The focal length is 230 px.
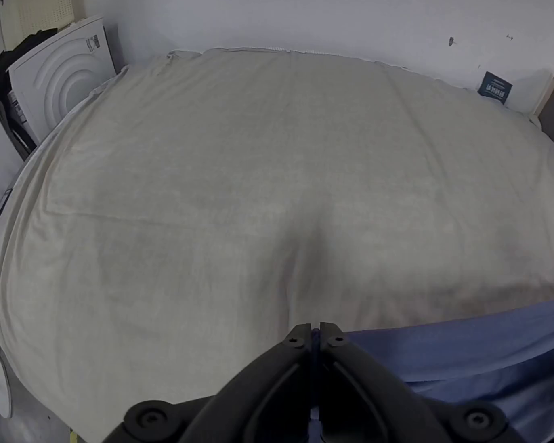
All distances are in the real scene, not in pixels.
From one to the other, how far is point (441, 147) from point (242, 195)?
375 mm

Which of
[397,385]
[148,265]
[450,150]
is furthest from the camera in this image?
[450,150]

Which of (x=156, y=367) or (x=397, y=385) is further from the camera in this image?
(x=156, y=367)

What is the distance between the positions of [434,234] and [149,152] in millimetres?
464

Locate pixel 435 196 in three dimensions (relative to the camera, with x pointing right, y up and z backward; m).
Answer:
(0.232, 0.038, -0.282)

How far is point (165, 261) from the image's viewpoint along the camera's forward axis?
248mm

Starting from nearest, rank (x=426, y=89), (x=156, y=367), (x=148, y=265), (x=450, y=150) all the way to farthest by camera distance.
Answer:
(x=156, y=367), (x=148, y=265), (x=450, y=150), (x=426, y=89)

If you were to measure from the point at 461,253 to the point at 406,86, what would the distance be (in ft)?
1.779

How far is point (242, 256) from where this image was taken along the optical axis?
0.815 feet

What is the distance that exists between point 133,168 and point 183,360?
1.008ft

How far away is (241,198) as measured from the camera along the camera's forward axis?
0.292m

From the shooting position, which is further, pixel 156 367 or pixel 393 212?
pixel 393 212

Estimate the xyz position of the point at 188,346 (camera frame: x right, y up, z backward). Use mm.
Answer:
(-91, -122, -198)

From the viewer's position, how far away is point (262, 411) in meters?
0.051

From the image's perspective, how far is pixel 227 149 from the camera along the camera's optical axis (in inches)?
13.67

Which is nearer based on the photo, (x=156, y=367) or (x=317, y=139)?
(x=156, y=367)

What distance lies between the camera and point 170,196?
300 millimetres

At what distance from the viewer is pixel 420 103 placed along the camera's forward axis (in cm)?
45.5

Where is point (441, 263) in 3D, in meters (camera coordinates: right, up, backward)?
(0.197, -0.052, -0.227)

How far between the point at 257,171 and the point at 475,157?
43.2 centimetres

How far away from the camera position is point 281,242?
25.5cm

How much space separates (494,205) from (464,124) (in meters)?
0.280

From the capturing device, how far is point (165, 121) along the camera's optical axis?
1.360 ft
